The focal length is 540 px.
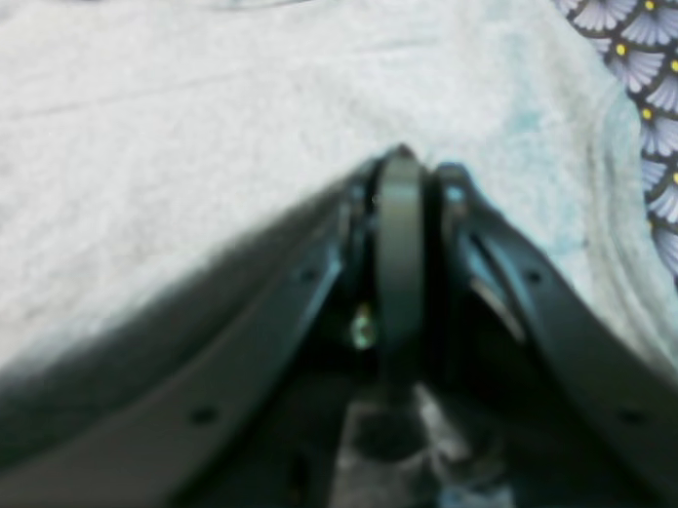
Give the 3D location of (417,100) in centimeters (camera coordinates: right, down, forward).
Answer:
(3.9, -7.5, 25.7)

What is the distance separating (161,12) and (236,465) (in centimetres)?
34.2

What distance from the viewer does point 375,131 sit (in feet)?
0.833

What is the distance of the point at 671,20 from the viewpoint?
23.6 centimetres

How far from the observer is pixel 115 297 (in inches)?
9.68

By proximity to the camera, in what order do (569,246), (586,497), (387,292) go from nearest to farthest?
1. (586,497)
2. (387,292)
3. (569,246)

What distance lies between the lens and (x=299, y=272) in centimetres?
8.7

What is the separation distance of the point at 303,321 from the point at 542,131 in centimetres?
19.3

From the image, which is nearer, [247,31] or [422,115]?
[422,115]

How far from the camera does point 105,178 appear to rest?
0.284 metres

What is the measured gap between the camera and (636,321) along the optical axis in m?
0.182

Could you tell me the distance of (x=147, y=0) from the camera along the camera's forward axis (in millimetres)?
349

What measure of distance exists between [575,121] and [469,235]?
17.4 centimetres

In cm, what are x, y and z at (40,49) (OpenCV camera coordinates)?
(-17.6, -12.4, 34.8)

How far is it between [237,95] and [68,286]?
12.2 centimetres

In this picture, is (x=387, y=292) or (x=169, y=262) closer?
(x=387, y=292)

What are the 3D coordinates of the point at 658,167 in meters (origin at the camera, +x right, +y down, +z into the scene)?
(0.136, -0.037, 0.208)

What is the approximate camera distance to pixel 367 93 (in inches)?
10.51

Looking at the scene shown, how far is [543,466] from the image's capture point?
6.5 centimetres

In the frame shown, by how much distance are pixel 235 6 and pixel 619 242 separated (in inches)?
10.18

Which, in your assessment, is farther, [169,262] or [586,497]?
[169,262]

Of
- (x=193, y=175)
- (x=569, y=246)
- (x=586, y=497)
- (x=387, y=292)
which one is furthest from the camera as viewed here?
(x=193, y=175)

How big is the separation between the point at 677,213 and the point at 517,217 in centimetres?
6.5
